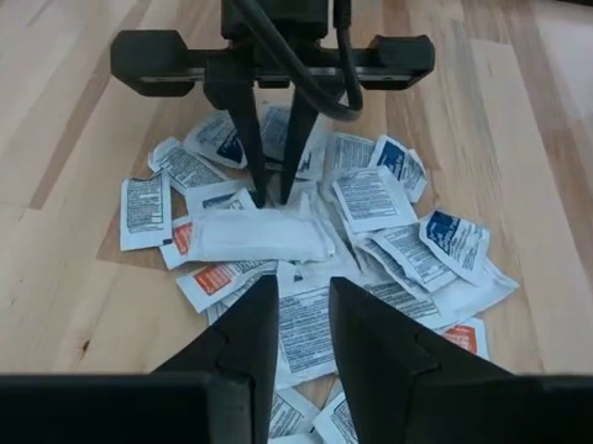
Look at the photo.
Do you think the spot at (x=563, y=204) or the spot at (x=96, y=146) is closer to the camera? The spot at (x=96, y=146)
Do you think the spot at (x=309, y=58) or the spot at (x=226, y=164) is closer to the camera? The spot at (x=309, y=58)
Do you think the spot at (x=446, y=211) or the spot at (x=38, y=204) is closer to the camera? The spot at (x=38, y=204)
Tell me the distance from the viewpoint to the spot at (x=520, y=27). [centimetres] 43.6 centimeters
